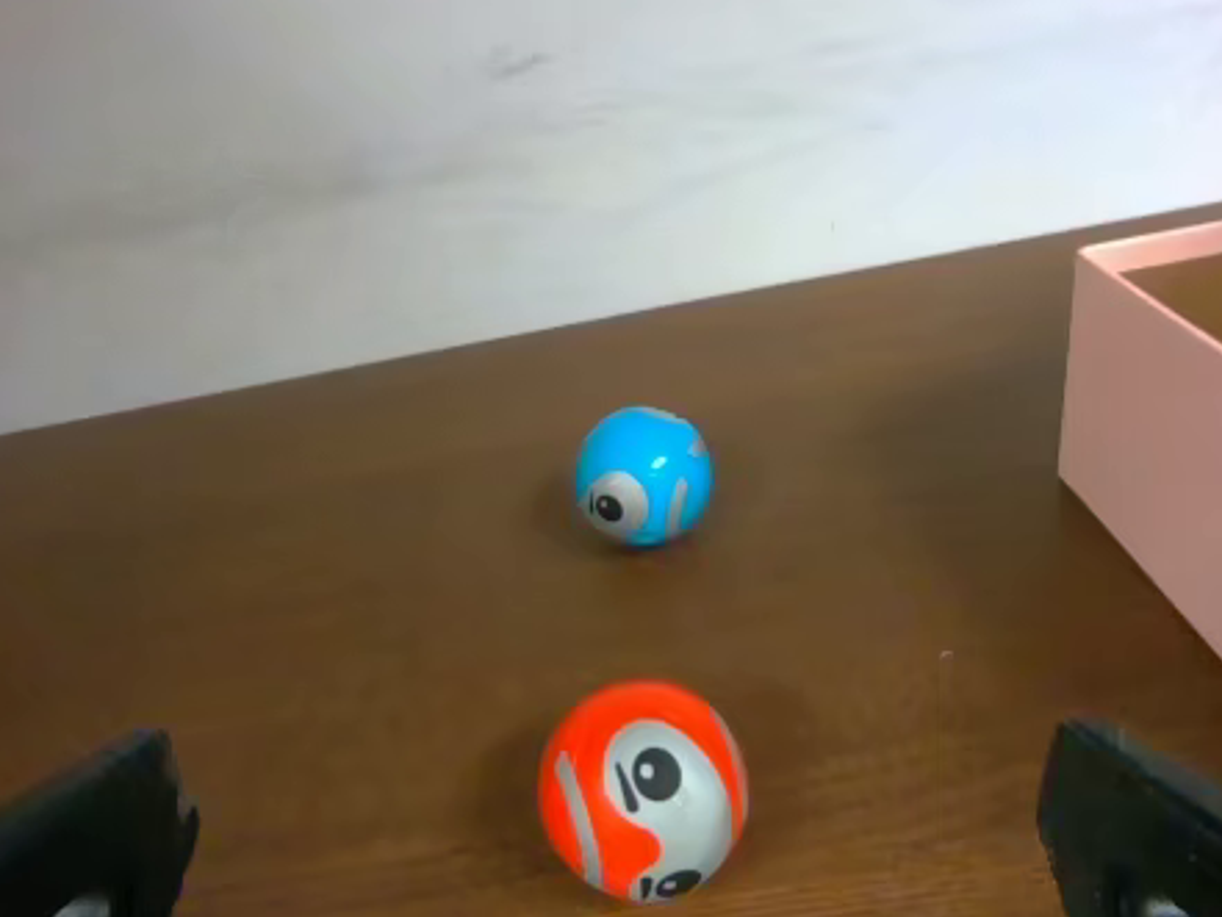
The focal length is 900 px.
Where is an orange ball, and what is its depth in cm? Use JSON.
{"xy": [641, 796], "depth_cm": 22.4}
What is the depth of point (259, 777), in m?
0.323
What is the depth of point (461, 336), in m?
0.628
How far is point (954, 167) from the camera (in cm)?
58.3
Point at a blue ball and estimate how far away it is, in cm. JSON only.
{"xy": [641, 464], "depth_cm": 36.6}
